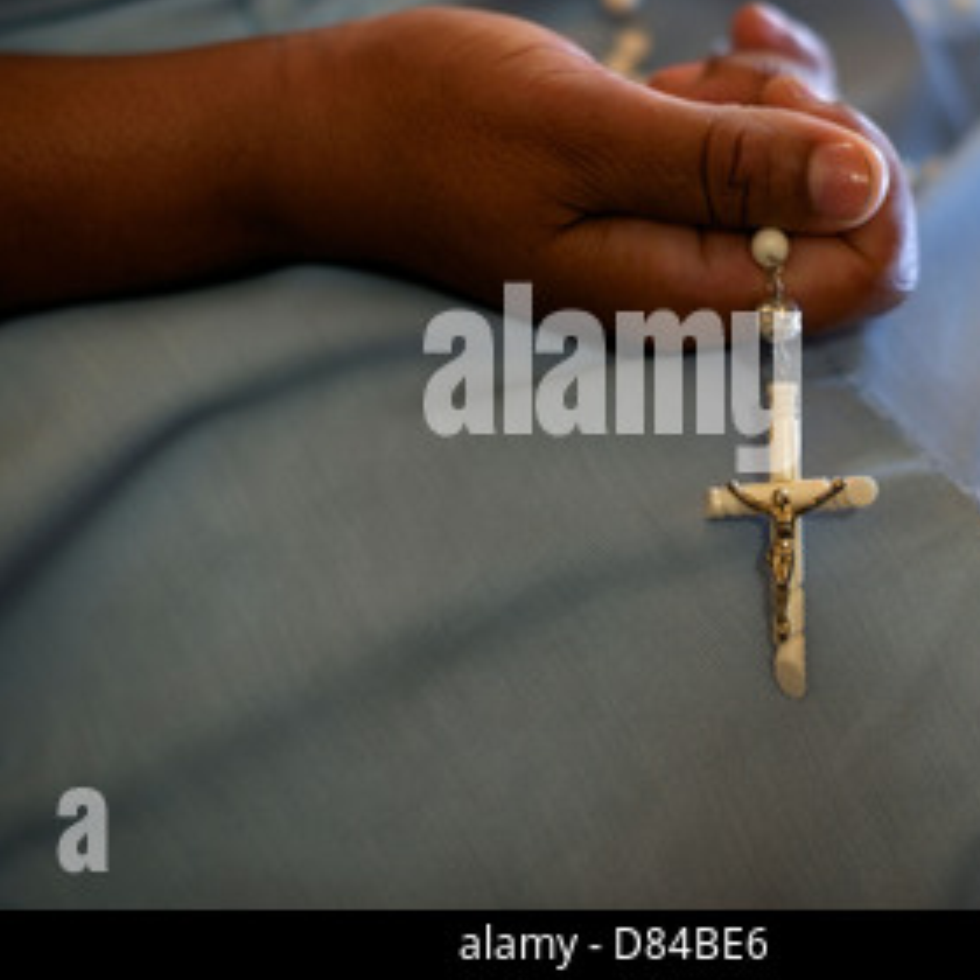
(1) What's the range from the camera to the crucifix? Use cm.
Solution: 26.3 cm
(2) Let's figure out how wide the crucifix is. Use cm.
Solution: 2.7 cm
